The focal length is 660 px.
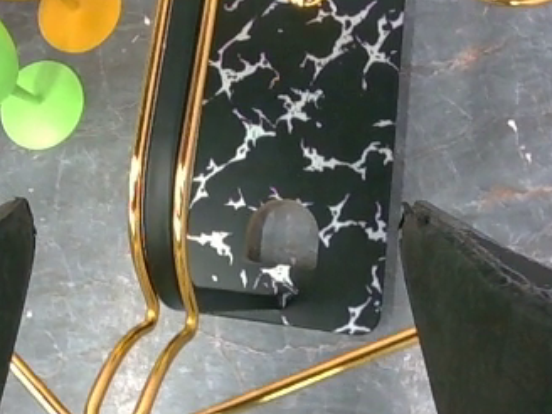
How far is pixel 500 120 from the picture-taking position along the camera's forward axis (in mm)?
464

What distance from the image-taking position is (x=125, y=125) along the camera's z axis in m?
0.506

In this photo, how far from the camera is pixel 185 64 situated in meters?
0.208

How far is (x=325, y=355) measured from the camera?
46.4 centimetres

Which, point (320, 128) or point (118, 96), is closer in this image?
point (320, 128)

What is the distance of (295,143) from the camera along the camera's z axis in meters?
0.465

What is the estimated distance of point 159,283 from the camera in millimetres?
222

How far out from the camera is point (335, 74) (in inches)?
18.30

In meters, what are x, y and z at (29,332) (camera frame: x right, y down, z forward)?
(-0.189, 0.096, 0.499)

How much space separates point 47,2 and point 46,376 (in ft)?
0.988

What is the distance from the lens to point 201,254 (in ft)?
1.529

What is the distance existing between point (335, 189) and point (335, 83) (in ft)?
0.247

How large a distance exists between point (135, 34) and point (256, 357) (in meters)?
0.267

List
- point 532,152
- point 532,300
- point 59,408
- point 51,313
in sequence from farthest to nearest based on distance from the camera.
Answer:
point 51,313
point 532,152
point 59,408
point 532,300

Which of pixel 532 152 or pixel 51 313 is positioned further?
pixel 51 313

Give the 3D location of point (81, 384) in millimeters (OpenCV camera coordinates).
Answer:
(-144, 131, 488)

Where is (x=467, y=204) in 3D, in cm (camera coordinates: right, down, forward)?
(12.9, -0.3, 46.1)

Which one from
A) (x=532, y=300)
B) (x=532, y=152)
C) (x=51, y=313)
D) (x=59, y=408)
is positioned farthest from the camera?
(x=51, y=313)

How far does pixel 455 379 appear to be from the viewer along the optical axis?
0.122m

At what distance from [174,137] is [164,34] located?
0.035 m

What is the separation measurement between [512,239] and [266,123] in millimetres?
183

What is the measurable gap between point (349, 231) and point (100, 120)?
214mm

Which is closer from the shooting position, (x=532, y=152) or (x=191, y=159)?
(x=191, y=159)
